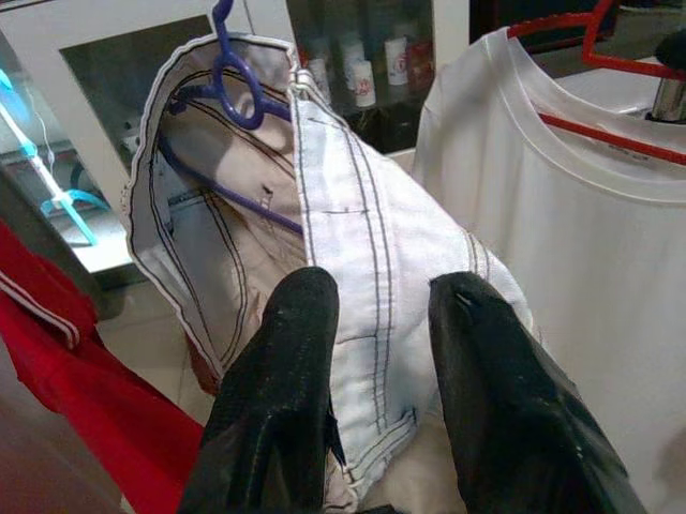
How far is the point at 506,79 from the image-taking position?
1.040 ft

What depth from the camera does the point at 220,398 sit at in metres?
0.065

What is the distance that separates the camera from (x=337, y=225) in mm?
145

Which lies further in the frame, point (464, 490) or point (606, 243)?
point (606, 243)

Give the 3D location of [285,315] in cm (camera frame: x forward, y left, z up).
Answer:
(7.5, 1.1, -1.0)

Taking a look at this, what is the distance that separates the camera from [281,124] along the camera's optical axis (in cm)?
21.0

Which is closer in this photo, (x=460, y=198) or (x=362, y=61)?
(x=460, y=198)

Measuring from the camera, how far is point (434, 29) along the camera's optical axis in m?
0.748

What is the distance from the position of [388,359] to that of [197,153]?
0.177m

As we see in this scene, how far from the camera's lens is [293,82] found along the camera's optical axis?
0.170m

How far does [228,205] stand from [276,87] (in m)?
0.103

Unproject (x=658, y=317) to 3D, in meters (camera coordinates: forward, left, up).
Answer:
(0.311, -0.228, -0.043)

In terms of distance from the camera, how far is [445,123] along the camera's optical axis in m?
0.375

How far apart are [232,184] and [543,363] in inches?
8.59

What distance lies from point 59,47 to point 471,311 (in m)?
0.775

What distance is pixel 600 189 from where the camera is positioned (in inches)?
12.23

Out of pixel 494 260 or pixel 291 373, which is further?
pixel 494 260

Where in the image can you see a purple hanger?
(232,64)
